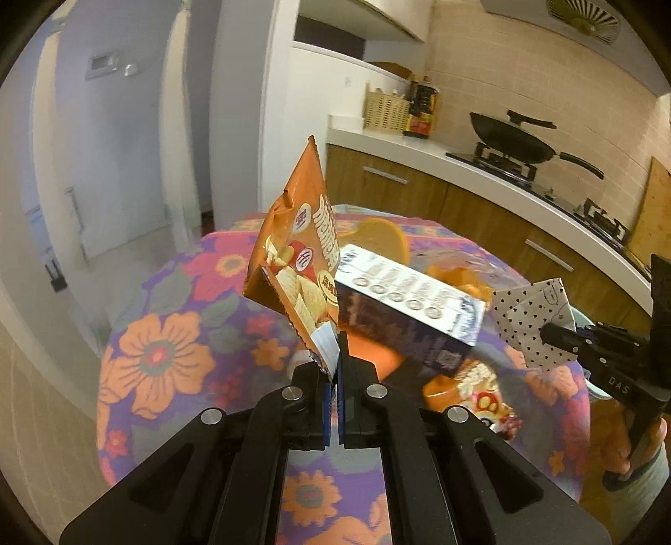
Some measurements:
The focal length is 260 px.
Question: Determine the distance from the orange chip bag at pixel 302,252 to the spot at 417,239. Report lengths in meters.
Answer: 0.35 metres.

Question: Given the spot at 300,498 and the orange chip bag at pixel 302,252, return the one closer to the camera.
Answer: The orange chip bag at pixel 302,252.

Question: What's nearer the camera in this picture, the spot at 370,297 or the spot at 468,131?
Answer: The spot at 370,297.

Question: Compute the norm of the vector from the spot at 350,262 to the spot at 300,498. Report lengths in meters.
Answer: 0.18 metres.

